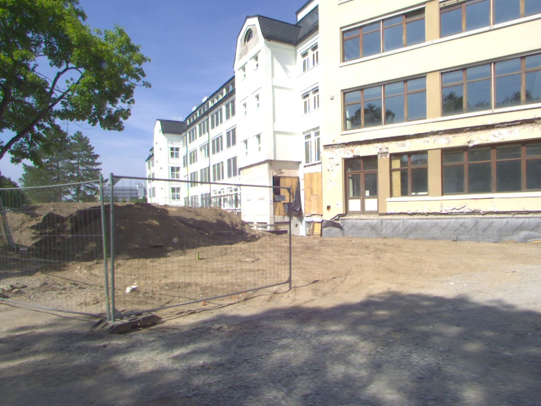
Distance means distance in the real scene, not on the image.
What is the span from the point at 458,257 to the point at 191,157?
64593 millimetres

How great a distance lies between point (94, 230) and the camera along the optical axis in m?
15.3

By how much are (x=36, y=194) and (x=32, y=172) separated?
826 cm

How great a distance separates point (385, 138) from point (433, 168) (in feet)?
10.8

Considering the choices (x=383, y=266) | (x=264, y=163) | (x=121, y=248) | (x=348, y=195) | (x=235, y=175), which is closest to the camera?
(x=383, y=266)

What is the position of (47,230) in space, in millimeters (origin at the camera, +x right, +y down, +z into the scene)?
(-10202, 1228, 17143)

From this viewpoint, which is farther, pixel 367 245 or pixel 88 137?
pixel 88 137

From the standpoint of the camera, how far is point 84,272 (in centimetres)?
921

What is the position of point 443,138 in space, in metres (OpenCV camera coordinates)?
(9.67, -3.45, 20.03)

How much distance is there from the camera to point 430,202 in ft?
66.5

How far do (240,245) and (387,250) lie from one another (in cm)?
602

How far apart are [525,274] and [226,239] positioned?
14009mm

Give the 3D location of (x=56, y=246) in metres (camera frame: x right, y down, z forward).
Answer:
(-8.35, 1.66, 14.55)

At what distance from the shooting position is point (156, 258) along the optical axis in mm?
12124

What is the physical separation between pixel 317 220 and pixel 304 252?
2166 cm

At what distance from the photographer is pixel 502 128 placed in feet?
60.6

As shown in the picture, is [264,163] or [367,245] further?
[264,163]

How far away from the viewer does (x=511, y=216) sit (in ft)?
59.4

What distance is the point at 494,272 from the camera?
8.40 metres

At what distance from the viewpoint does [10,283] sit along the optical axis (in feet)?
25.0

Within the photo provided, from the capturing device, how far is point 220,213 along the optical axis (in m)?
24.6

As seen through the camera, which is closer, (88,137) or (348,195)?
(348,195)

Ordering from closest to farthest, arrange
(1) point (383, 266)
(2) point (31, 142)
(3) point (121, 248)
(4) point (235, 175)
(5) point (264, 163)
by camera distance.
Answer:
(1) point (383, 266) < (3) point (121, 248) < (2) point (31, 142) < (5) point (264, 163) < (4) point (235, 175)
